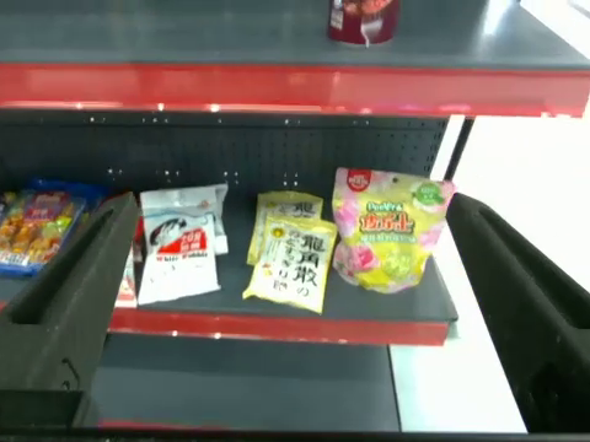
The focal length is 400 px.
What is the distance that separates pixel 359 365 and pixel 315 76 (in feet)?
2.83

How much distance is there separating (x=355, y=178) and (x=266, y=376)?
2.013 ft

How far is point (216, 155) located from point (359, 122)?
0.28 metres

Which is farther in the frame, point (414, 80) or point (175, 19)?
point (175, 19)

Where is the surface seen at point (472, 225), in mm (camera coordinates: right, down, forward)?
(49, 1, 117)

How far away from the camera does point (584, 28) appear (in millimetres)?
2819

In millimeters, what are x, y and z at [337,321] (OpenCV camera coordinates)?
(68, 162, 667)

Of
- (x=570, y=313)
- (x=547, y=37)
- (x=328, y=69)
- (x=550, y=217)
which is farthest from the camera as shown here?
(x=550, y=217)

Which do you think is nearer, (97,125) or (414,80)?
(414,80)

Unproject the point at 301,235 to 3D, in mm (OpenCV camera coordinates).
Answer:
(12, 26, 756)

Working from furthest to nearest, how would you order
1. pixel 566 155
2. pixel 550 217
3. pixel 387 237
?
pixel 566 155 > pixel 550 217 > pixel 387 237

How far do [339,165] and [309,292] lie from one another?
0.28m

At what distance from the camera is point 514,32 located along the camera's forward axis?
42.2cm

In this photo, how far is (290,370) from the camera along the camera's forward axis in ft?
3.35

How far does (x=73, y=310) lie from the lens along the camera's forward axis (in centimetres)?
8.0

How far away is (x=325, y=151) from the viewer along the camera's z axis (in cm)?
80.4

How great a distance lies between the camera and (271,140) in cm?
78.3

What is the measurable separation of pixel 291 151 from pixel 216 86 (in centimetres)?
44.7

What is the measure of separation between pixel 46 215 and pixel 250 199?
1.317 feet

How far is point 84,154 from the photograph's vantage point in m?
0.79

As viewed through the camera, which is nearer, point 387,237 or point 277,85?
point 277,85

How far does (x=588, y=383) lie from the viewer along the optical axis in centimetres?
7.4

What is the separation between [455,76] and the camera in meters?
0.37
